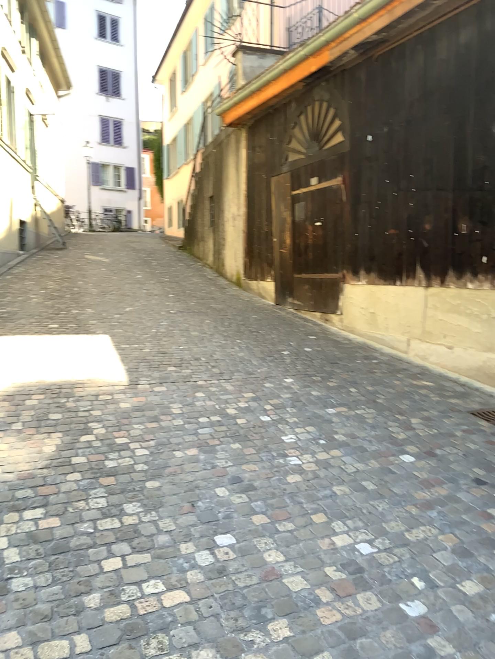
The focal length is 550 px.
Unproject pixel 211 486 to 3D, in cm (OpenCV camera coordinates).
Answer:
(-21, 91, 313)

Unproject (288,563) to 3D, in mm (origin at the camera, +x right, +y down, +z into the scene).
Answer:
(182, 1070, 2484)

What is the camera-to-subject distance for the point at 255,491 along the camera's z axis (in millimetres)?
3104

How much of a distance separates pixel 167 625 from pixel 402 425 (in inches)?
103

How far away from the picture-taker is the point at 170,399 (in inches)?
176

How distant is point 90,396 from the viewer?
4.38 m

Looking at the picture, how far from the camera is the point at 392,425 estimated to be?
4.20 m

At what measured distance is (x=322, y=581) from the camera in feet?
7.81

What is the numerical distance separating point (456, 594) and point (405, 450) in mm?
1459

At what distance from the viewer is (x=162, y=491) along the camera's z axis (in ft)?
9.96

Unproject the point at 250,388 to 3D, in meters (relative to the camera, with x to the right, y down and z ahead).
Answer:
(0.01, 0.54, 4.85)

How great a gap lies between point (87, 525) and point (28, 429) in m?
1.25

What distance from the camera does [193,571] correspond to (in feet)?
7.87

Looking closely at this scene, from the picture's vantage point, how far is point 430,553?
2.63m

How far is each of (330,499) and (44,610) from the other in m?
1.57

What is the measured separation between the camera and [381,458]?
143 inches

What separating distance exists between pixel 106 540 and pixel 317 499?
1.16 metres
